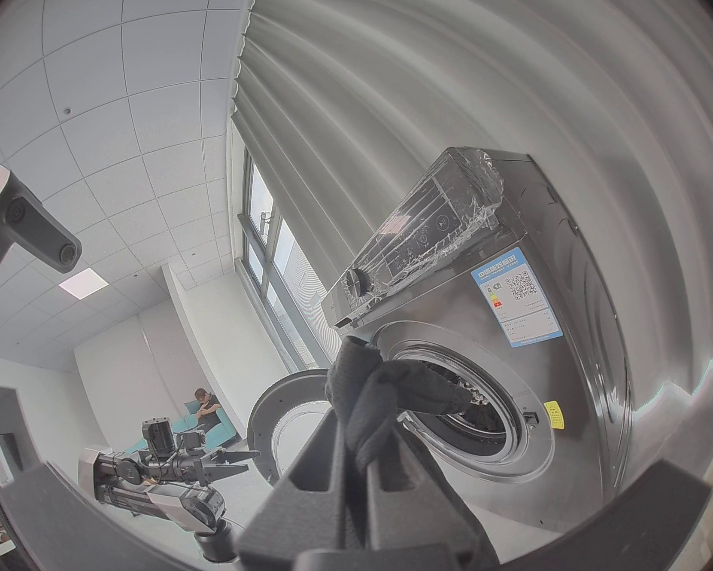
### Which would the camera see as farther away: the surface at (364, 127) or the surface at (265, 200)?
In this photo, of the surface at (364, 127) and the surface at (265, 200), the more distant one is the surface at (265, 200).

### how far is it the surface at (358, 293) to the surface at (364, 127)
The segment joining the surface at (358, 293) and the surface at (364, 127) has a length of 0.76 m.

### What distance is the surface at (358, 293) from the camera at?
The distance from the camera to the surface at (358, 293) is 0.44 m.

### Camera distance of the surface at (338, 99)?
From the lens, the surface at (338, 99) is about 0.82 m away.

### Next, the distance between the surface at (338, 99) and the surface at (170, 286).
The estimated distance from the surface at (170, 286) to the surface at (338, 99) is 3.39 m.

